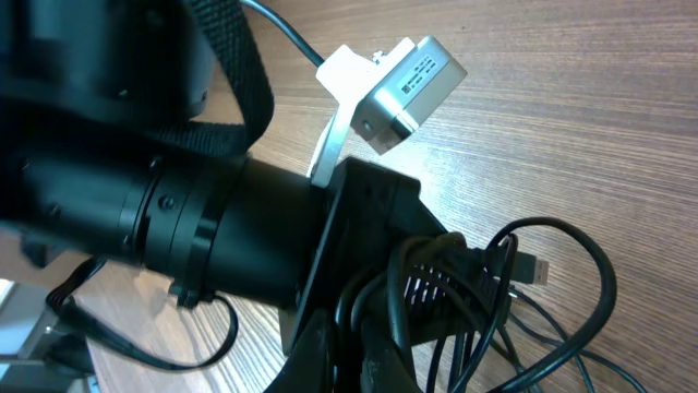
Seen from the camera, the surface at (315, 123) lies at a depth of 18.5 in.
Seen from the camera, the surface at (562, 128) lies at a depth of 11.0 in.
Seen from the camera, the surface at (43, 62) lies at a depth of 3.7 in.
